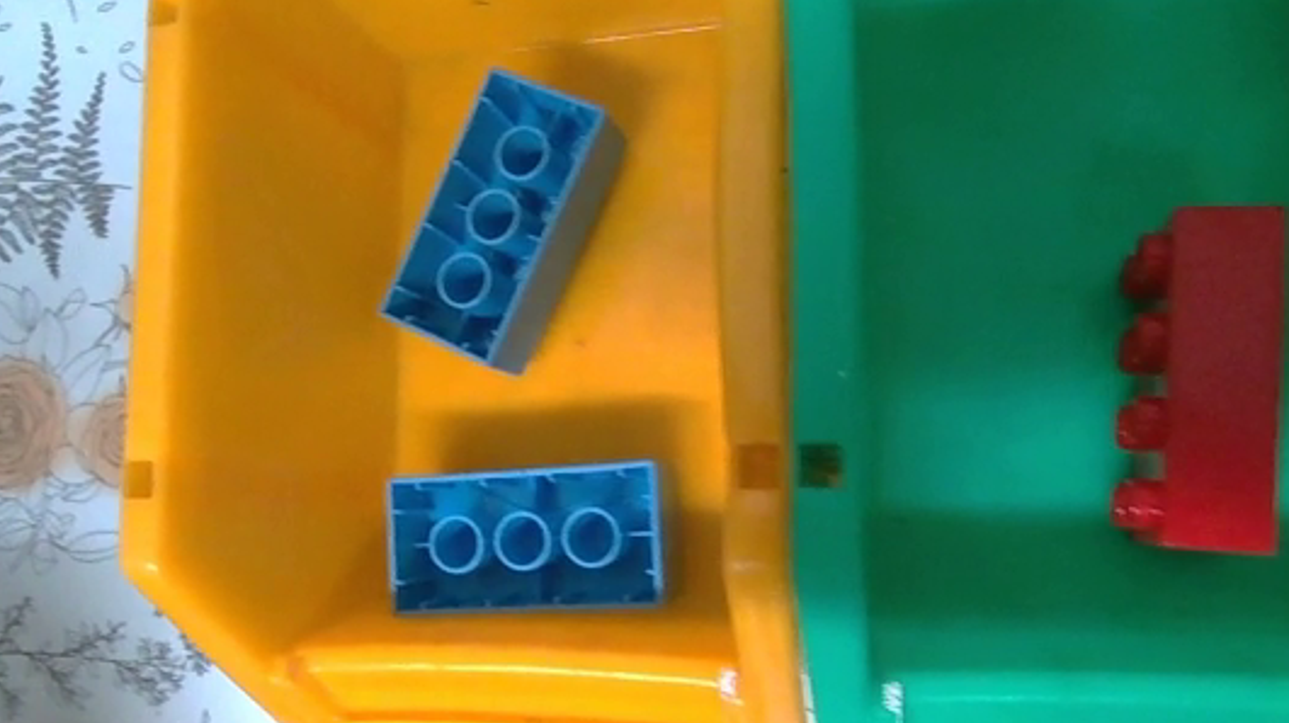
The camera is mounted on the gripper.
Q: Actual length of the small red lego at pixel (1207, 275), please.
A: 2.5 in
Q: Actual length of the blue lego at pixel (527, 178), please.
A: 2.5 in
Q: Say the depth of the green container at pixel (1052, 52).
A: 8.4 in
